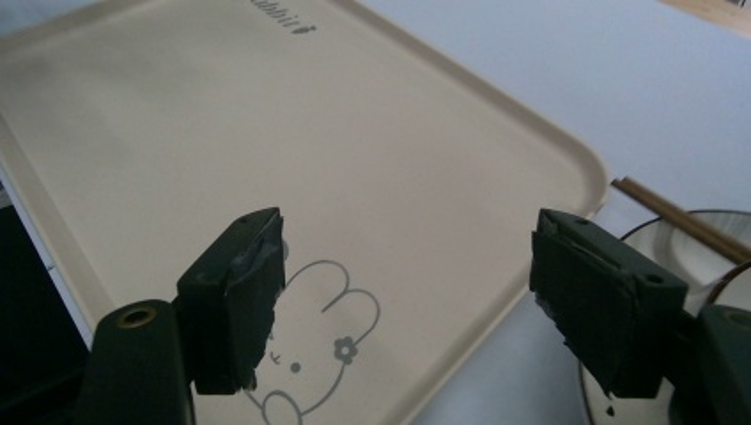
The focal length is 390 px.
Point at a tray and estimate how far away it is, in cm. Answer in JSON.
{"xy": [197, 110], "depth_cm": 26.8}
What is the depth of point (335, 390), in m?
0.174
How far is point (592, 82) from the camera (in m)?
0.292
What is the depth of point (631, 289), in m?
0.069
